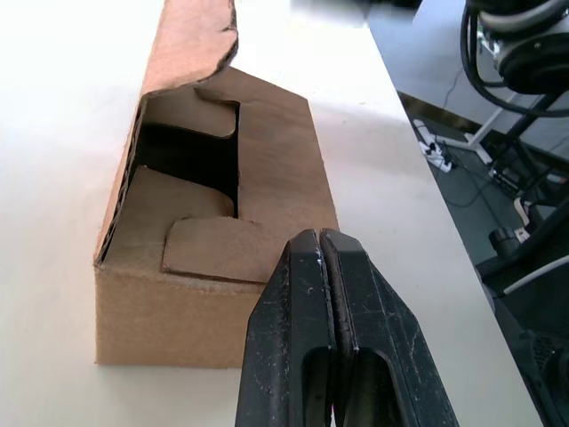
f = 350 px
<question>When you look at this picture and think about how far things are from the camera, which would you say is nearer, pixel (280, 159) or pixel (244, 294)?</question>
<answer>I'd say pixel (244, 294).</answer>
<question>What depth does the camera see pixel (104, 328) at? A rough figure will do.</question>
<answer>Close to 104 millimeters.</answer>
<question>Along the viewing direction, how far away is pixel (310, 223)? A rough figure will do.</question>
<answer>Roughly 118 millimeters from the viewpoint.</answer>
